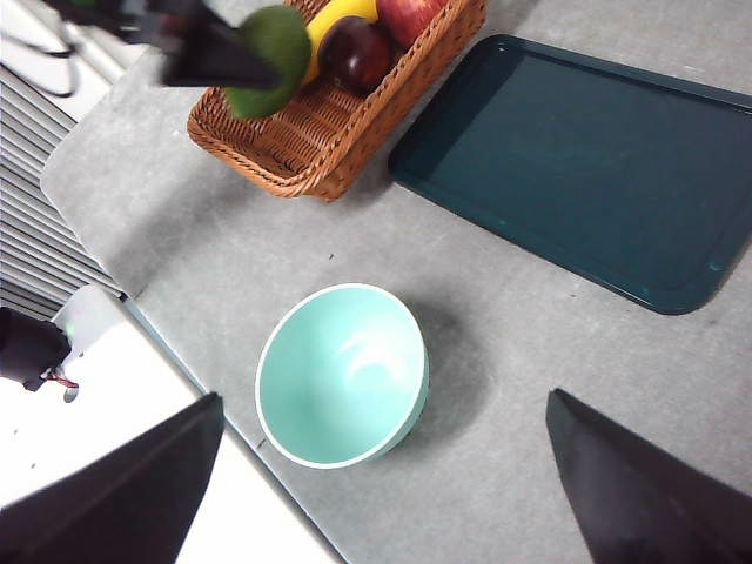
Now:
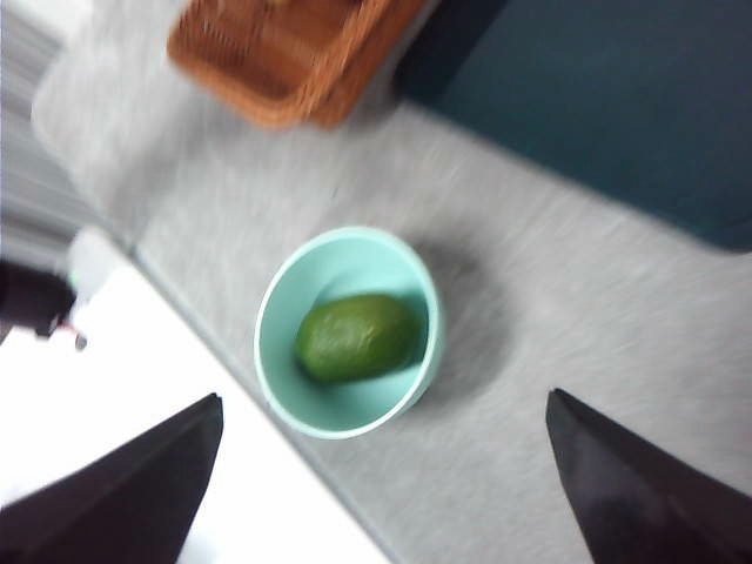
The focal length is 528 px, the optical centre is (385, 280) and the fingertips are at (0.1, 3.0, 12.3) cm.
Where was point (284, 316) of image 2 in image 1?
[283, 363]
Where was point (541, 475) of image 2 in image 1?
[512, 509]
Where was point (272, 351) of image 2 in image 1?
[270, 394]
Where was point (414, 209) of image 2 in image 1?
[402, 272]
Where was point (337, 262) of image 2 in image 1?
[334, 315]
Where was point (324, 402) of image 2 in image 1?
[316, 437]
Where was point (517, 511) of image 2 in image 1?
[490, 544]
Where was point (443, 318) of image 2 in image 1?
[428, 363]
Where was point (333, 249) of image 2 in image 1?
[331, 303]
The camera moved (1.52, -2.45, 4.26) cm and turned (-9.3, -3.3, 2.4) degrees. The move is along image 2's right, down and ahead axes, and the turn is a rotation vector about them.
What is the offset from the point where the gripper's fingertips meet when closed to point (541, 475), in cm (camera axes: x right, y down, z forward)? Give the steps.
Same point in image 1: (512, 509)
Lens distortion: small
Corrected for the turn = (512, 509) rotated by (9.3, 3.3, -2.4) degrees = (544, 410)
Disparity in y = 410 - 475 = -65 px
Pixels from centre = 410 - 280 = 130 px
Depth = (focal length · move down - pixels from centre · move ahead) / disparity = (528 · (-2.45) - 130 · 4.26) / (-65) = (-1293.6 - 553.8) / (-65) = -1847.4 / (-65) = 28.4 cm
Right of the camera = (x - centre x) · depth / focal length = (541 - 385) · 28.4 / 528 = 8.4 cm
Down from the camera = (y - centre y) · depth / focal length = (475 - 280) · 28.4 / 528 = 10.5 cm
From the fingertips = (right, down, depth) - fingertips = (8.4, 10.5, 28.4) - (0.1, 3.0, 12.3) = (8.3, 7.5, 16.1) cm
If I closed now, would that point be between the fingertips? no
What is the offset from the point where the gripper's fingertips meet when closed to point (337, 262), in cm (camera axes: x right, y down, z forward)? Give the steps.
Same point in image 1: (334, 315)
Lens distortion: small
Corrected for the turn = (334, 315) rotated by (9.3, 3.3, -2.4) degrees = (364, 231)
Disparity in y = 231 - 262 = -31 px
Pixels from centre = 231 - 280 = -49 px
Depth = (focal length · move down - pixels from centre · move ahead) / disparity = (528 · (-2.45) - (-49) · 4.26) / (-31) = (-1293.6 - (-208.74)) / (-31) = -1084.86 / (-31) = 35.0 cm
Right of the camera = (x - centre x) · depth / focal length = (337 - 385) · 35.0 / 528 = -3.2 cm
Down from the camera = (y - centre y) · depth / focal length = (262 - 280) · 35.0 / 528 = -1.2 cm
From the fingertips = (right, down, depth) - fingertips = (-3.2, -1.2, 35.0) - (0.1, 3.0, 12.3) = (-3.3, -4.2, 22.7) cm
If I closed now, would that point be between the fingertips? no
